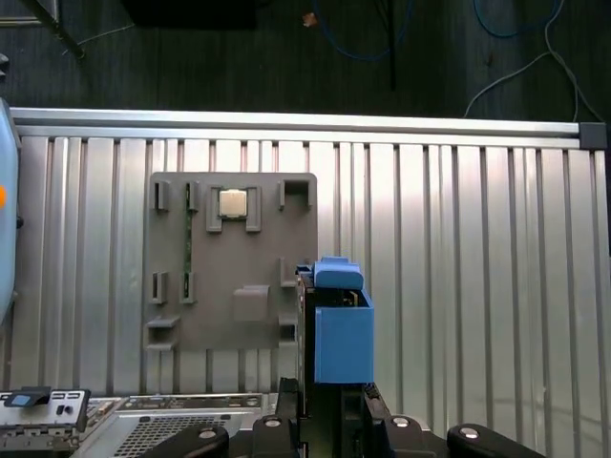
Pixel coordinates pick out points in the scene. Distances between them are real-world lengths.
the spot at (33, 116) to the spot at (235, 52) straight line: 3.2 feet
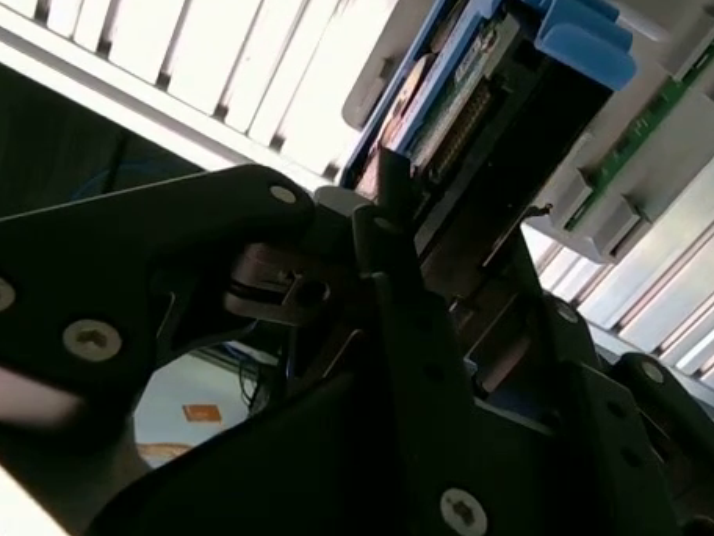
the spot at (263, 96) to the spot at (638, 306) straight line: 1.0 feet
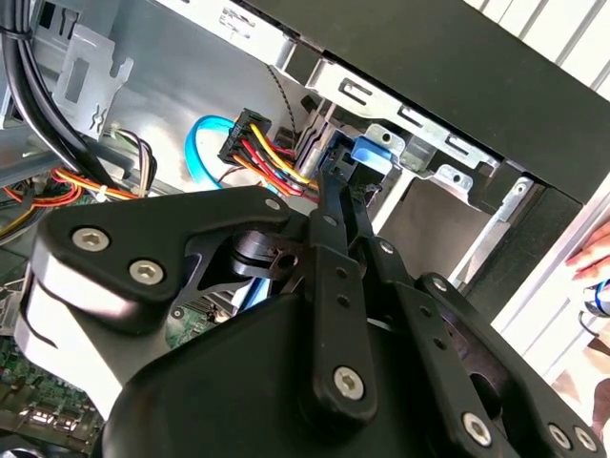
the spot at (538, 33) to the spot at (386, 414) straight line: 1.1 feet
